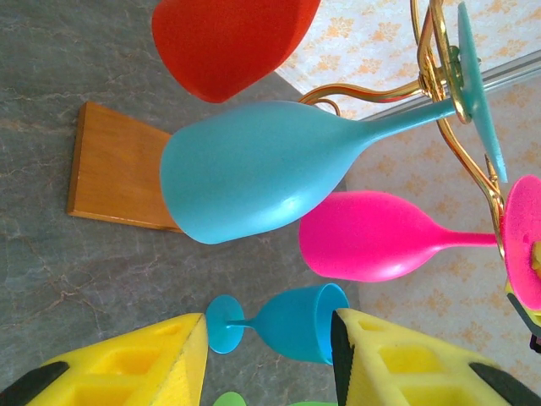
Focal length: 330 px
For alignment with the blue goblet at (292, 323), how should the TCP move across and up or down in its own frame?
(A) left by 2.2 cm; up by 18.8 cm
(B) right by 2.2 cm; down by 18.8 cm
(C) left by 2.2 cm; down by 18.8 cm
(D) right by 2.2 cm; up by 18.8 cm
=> (B)
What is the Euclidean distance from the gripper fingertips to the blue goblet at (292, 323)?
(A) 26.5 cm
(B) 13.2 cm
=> (A)
